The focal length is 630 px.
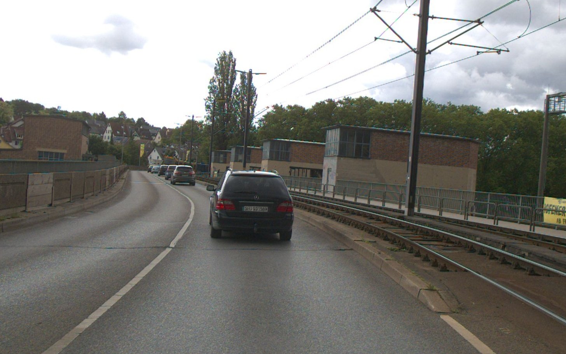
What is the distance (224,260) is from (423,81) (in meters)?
13.0

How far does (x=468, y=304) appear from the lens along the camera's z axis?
7.37 meters

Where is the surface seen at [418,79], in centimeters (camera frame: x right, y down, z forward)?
(459, -313, 2122)

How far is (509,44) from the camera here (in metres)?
21.3

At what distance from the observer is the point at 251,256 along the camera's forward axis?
1103 centimetres

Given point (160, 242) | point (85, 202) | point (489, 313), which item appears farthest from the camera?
point (85, 202)

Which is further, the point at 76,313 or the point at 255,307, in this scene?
the point at 255,307

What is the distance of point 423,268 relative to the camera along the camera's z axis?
10.5 m

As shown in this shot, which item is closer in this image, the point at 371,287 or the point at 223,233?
the point at 371,287

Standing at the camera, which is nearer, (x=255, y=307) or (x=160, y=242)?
(x=255, y=307)

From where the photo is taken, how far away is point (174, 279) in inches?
337

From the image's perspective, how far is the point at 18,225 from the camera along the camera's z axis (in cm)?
1360

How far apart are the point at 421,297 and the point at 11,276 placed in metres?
5.37

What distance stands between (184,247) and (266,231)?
1.78 m

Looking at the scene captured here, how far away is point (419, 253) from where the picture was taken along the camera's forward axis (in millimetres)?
12172

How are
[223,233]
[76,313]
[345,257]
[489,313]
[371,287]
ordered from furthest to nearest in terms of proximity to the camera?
[223,233]
[345,257]
[371,287]
[489,313]
[76,313]

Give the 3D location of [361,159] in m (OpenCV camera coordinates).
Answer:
(6.56, -1.37, 52.66)

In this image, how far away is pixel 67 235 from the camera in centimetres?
1268

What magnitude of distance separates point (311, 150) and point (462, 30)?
5843cm

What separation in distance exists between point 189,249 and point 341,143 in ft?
149

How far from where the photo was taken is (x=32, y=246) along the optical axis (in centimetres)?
1093

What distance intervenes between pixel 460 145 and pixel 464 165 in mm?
1674

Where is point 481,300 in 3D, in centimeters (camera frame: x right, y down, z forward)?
(237, 140, 752)
